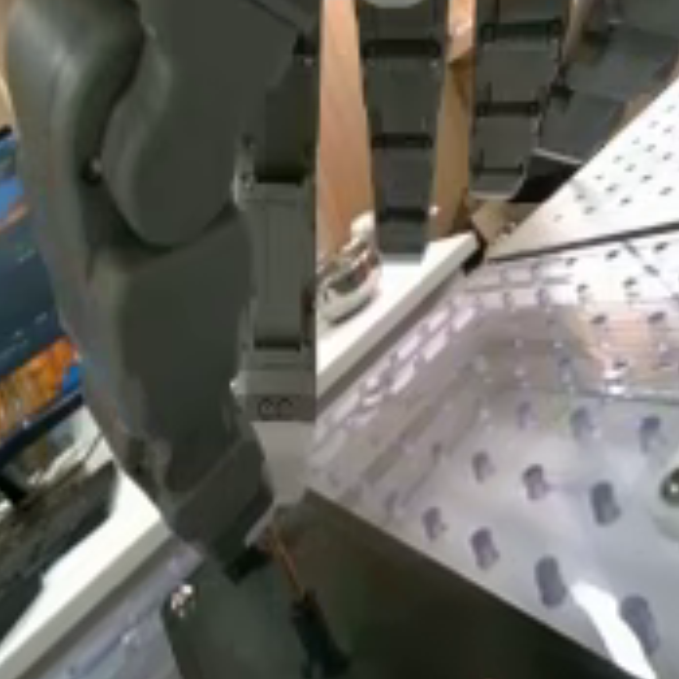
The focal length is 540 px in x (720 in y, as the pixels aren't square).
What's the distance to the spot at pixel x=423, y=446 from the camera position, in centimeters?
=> 22.0 centimeters.
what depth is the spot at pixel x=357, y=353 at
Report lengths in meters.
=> 0.644 meters.
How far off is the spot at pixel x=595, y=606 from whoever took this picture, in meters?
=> 0.118 meters.
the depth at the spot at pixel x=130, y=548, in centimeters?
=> 52.7 centimeters.
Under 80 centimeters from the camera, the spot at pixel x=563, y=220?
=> Yes.
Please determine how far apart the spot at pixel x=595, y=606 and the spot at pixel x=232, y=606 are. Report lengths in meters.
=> 0.120 meters.
